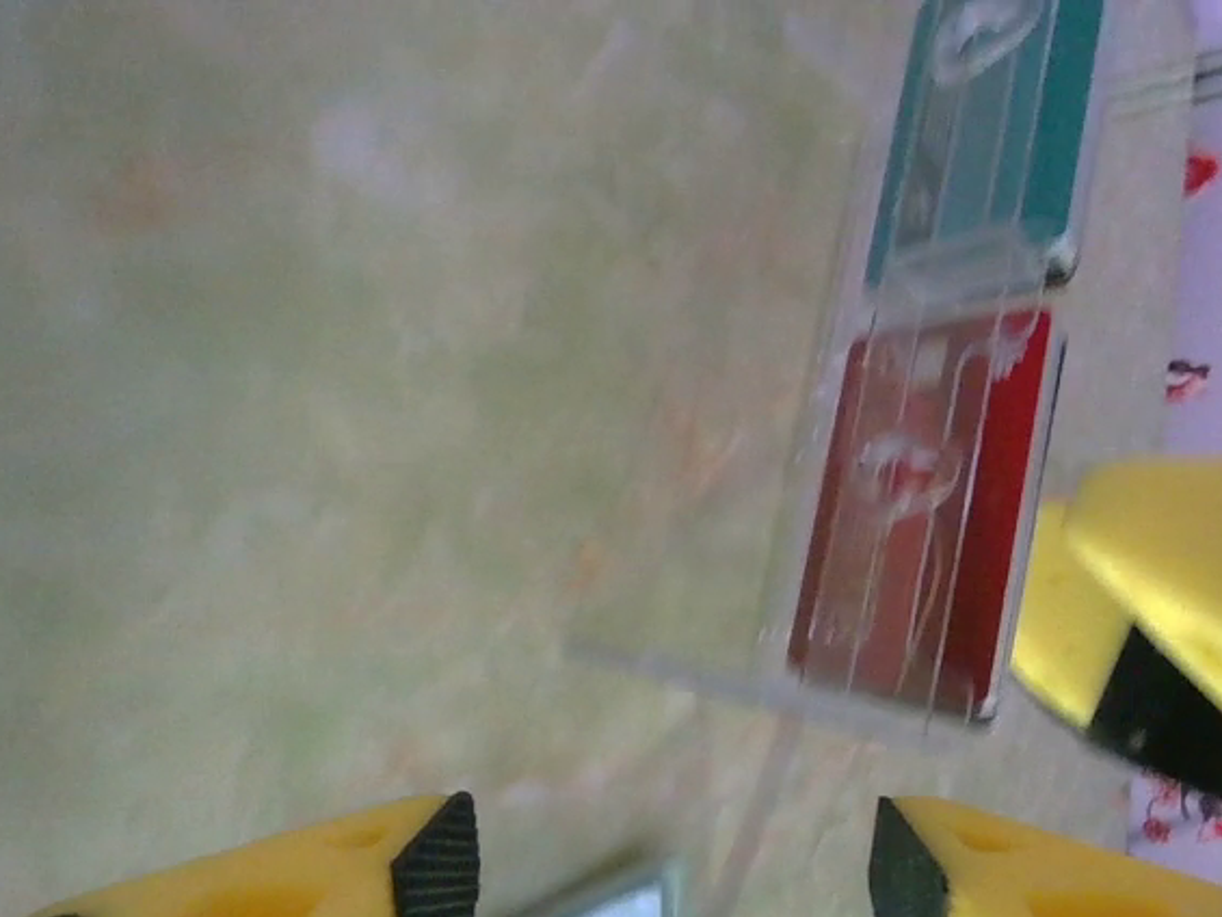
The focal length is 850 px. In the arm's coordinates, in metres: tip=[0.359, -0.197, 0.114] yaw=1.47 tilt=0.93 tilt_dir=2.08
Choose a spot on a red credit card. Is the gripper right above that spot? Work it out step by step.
Red credit card: pixel (909, 561)
Spot straight below the gripper: (289, 655)
Error right in the picture ≈ 0.096 m
Error up in the picture ≈ 0.018 m
Picture right, in the arm's axes = (cos(yaw), sin(yaw)) = (cos(1.47), sin(1.47)) = (0.101, 0.995)
Picture up, in the arm's axes = (-sin(yaw), cos(yaw)) = (-0.995, 0.101)
Move = error right × picture right + error up × picture up = 0.096 × (0.101, 0.995) + 0.018 × (-0.995, 0.101) = (-0.008, 0.097) m
New position = tip + move = (0.359, -0.197) + (-0.008, 0.097) = (0.351, -0.100) m
Length of the move = √((-0.008)² + 0.097²) = 0.097 m
Lined up (within 0.02 m)? 0.097 ≥ 0.02, so no
